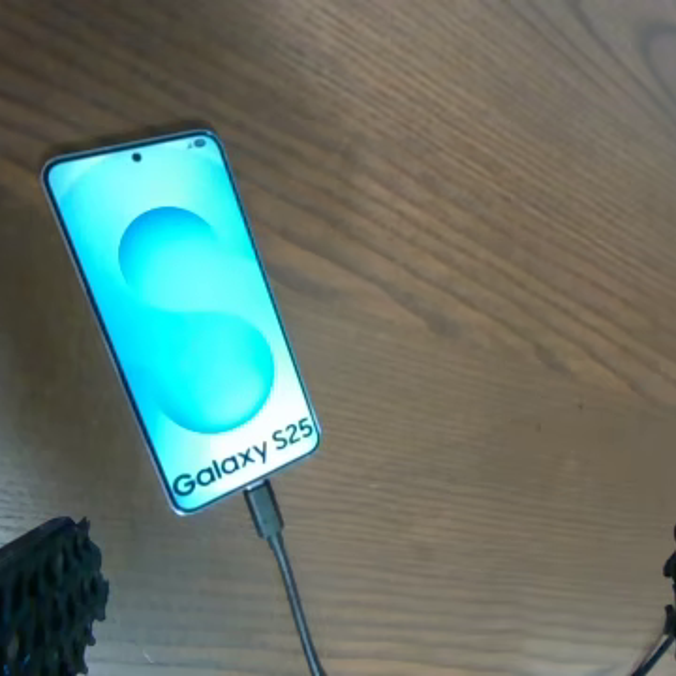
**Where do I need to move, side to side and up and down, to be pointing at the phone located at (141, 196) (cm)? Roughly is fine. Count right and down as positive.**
-10, -2

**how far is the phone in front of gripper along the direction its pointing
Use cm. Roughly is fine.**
17

